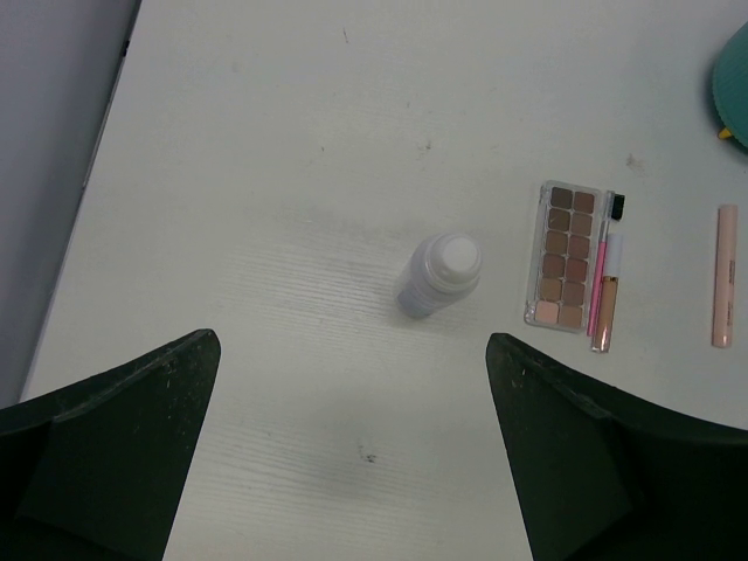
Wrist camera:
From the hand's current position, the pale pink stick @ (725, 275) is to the right.
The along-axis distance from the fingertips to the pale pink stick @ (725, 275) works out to 7.3 inches.
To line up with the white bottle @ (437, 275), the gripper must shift right.
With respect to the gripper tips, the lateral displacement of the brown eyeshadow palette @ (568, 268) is 7.1 inches to the right.
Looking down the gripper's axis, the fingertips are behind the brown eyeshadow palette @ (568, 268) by 7.3 inches.
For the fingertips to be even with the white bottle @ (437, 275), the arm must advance 3.2 inches.
